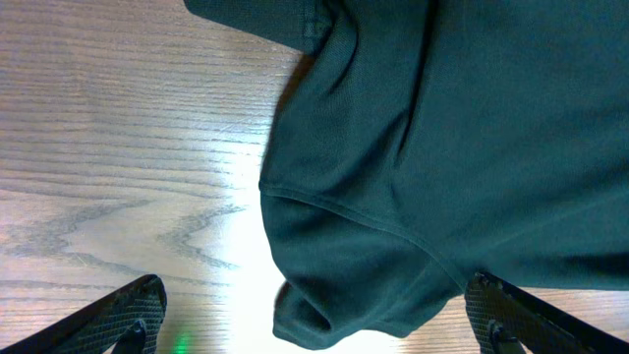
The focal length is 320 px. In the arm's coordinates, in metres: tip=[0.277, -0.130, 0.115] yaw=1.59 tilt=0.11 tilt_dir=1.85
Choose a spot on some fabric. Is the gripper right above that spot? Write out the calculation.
Fabric: pixel (446, 168)
Where the gripper would land: (295, 150)
Gap right in the image ≈ 0.106 m
Gap up in the image ≈ -0.016 m
Image right, in the arm's axes = (cos(yaw), sin(yaw)) = (cos(1.59), sin(1.59)) = (-0.019, 1.000)
Image up, in the arm's axes = (-sin(yaw), cos(yaw)) = (-1.000, -0.019)
Move = gap right × image right + gap up × image up = 0.106 × (-0.019, 1.000) + (-0.016) × (-1.000, -0.019) = (0.014, 0.106) m
Target = tip + move = (0.277, -0.130) + (0.014, 0.106) = (0.291, -0.024) m
Length of the move = √(0.014² + 0.106²) = 0.107 m
Lined up (within 0.02 m)? 0.107 ≥ 0.02, so no
